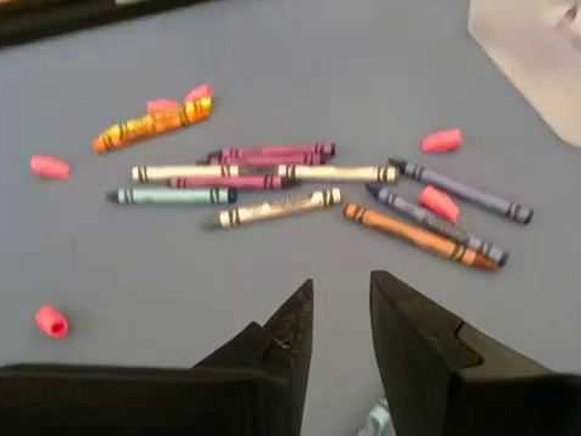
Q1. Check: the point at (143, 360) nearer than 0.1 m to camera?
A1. no

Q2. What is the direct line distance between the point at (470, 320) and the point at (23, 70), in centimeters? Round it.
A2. 44 cm

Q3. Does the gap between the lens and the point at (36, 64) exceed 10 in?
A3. yes

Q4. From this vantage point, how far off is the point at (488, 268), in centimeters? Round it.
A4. 21 cm

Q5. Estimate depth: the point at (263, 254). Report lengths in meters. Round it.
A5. 0.24 m

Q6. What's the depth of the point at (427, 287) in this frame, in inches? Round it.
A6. 8 in

